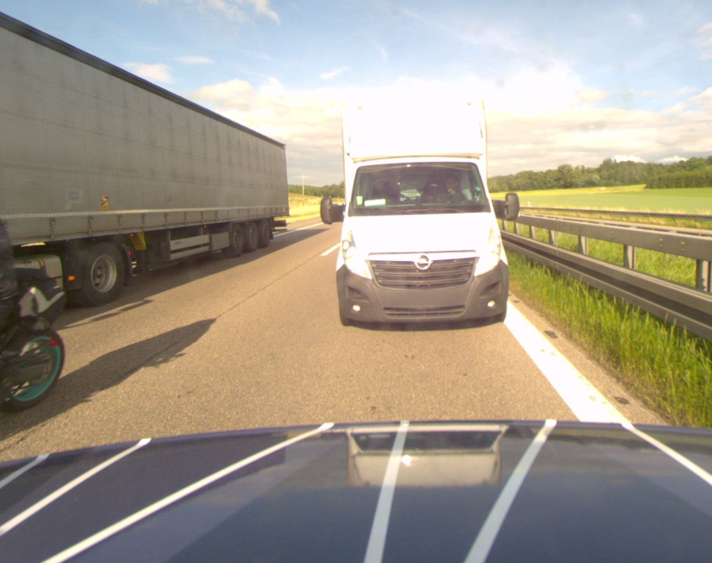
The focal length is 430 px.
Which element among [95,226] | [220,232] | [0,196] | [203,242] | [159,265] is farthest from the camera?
[220,232]

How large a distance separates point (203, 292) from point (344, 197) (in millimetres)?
3673

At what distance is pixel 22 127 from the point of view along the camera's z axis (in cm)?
578

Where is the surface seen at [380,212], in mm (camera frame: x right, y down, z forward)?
(332, -886, 5536)

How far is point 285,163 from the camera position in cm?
1781

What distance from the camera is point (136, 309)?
306 inches

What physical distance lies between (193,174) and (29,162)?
14.2 feet

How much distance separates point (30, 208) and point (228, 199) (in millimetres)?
6321

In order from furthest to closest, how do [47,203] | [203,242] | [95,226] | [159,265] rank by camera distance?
[203,242], [159,265], [95,226], [47,203]

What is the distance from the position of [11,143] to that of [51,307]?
334cm

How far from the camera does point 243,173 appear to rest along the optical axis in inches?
520

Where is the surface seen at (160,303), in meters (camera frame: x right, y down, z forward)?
(-3.30, 0.32, 8.10)

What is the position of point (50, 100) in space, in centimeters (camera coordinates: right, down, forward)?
(-418, -252, 616)

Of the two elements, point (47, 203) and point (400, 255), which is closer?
point (400, 255)

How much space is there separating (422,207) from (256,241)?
29.8 feet

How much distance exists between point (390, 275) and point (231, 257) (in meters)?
9.16

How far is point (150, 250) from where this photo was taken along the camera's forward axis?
973 cm

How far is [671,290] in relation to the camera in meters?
4.50

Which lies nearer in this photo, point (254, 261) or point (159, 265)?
point (159, 265)

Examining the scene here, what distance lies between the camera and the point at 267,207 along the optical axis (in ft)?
51.0

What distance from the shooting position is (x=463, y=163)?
18.4ft

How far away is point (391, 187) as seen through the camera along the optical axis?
21.5ft
